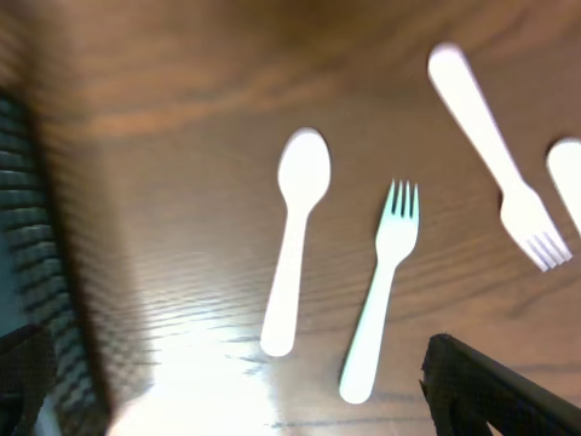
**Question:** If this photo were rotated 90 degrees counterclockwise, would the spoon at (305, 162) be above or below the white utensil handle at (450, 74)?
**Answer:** below

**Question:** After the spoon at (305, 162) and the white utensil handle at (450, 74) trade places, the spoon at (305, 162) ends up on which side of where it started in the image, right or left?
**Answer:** right

